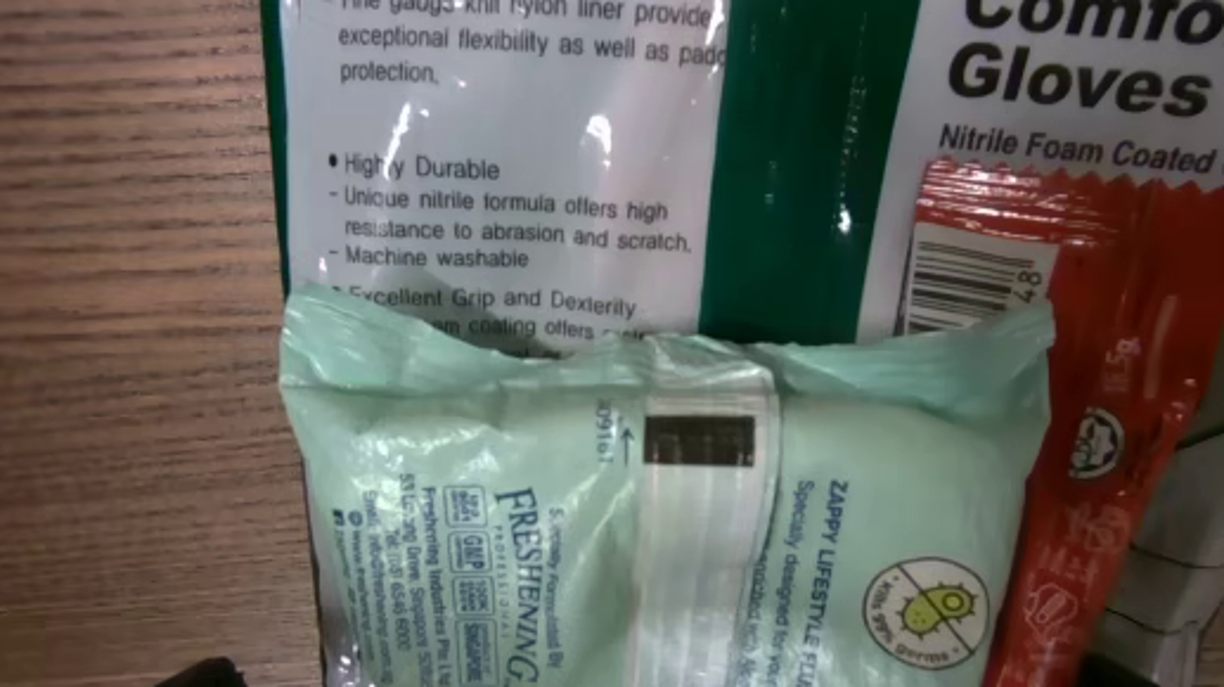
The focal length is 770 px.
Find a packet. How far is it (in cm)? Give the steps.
Pixel: (628, 683)
Edges: (323, 571), (1005, 584)
Span in pixels = sqrt((1005 - 323)**2 + (584 - 571)**2) = 682 px
True span ~ 7.4 cm
Depth = focal length * true span / span in pixels = 770 * 7.4 / 682 = 8.4 cm
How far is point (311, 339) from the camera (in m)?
0.083
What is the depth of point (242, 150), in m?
0.101
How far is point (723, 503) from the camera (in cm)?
7.9
